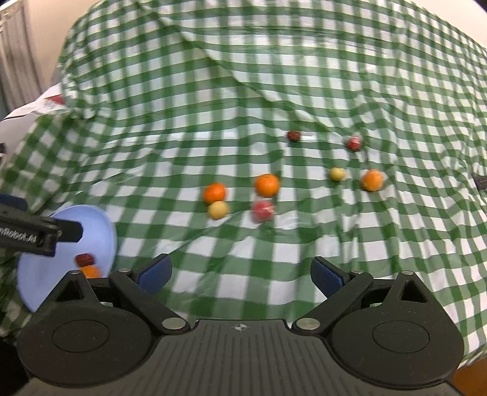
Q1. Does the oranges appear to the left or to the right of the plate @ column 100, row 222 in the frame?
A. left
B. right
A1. B

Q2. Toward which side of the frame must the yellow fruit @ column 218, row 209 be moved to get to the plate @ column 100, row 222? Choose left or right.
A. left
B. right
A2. A

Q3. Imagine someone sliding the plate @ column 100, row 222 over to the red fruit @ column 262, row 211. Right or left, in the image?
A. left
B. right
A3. B

